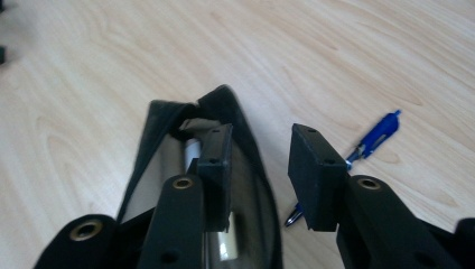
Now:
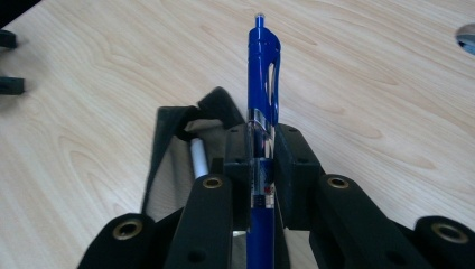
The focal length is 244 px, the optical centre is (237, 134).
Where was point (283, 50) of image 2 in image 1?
[299, 52]
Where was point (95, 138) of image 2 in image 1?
[78, 124]
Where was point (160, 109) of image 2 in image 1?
[153, 102]
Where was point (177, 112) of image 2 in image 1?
[173, 108]
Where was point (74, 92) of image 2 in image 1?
[61, 69]
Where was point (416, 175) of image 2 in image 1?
[434, 211]
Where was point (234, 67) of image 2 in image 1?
[243, 63]
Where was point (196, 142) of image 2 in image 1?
[192, 144]
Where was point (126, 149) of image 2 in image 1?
[111, 141]
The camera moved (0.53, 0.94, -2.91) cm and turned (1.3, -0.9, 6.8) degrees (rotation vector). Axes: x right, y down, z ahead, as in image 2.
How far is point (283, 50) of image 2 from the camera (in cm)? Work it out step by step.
Match in image 1: (299, 52)
Lens distortion: small
Without the rotation = (299, 52) rotated by (-1.3, 0.9, -6.8) degrees = (293, 51)
Parallax in x = 293 - 283 = 10 px
Pixels from centre = 293 - 237 = 56 px
Depth = (focal length · move right - pixels from centre · move ahead) / parallax = (244 · 0.53 - 56 · (-2.91)) / 10 = (129.32 - (-162.96)) / 10 = 292.28 / 10 = 29.2 cm
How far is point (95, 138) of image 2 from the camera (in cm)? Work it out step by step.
Match in image 1: (78, 124)
Lens distortion: small
Without the rotation = (78, 124) rotated by (-1.3, 0.9, -6.8) degrees = (84, 148)
Parallax in x = 84 - 95 = -11 px
Pixels from centre = 84 - 237 = -153 px
Depth = (focal length · move right - pixels from centre · move ahead) / parallax = (244 · 0.53 - (-153) · (-2.91)) / (-11) = (129.32 - 445.23) / (-11) = -315.91 / (-11) = 28.7 cm
